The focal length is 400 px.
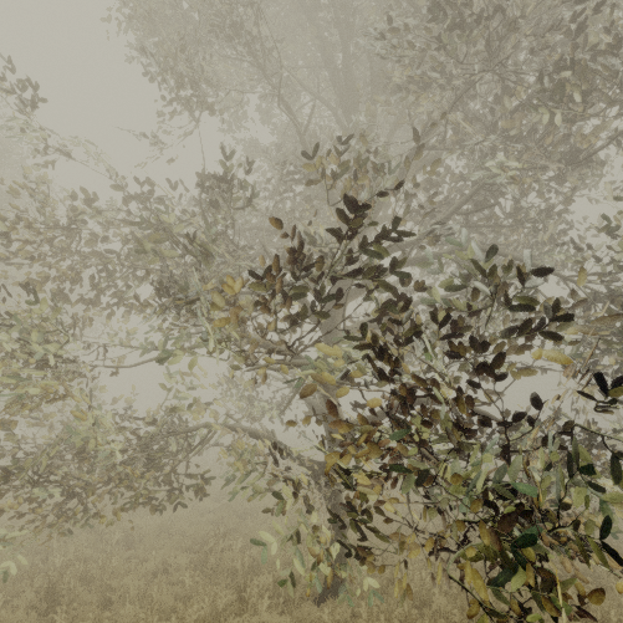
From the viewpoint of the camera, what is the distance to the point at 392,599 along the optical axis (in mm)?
7251

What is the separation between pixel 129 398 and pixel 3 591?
3.94m

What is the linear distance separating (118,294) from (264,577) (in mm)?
6104

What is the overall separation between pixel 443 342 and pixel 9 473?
9.30 metres

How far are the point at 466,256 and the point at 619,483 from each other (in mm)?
2261

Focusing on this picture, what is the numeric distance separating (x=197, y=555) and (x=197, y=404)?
4.68m

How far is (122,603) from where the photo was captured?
23.9 feet

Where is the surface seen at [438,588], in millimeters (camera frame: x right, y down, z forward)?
(2368, 5170, 7055)

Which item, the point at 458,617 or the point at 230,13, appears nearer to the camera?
the point at 458,617

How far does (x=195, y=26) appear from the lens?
8.99 meters

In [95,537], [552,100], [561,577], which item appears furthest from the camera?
[95,537]

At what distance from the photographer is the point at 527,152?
6141 millimetres

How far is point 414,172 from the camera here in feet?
28.2

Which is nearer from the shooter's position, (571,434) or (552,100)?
(571,434)

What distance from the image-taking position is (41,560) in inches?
359

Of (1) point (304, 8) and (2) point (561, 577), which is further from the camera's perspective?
(1) point (304, 8)

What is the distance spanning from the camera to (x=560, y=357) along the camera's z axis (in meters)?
2.39

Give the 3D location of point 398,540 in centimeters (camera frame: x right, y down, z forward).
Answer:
(72, 188, 314)

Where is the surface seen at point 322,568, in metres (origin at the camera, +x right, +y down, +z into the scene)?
(0.13, 2.84, 4.25)

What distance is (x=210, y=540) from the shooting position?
9.39 m

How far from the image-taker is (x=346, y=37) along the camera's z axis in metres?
9.33

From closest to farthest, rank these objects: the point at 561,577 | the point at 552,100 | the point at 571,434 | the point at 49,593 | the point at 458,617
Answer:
the point at 571,434 → the point at 552,100 → the point at 458,617 → the point at 49,593 → the point at 561,577

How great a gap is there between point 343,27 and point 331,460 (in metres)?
9.73
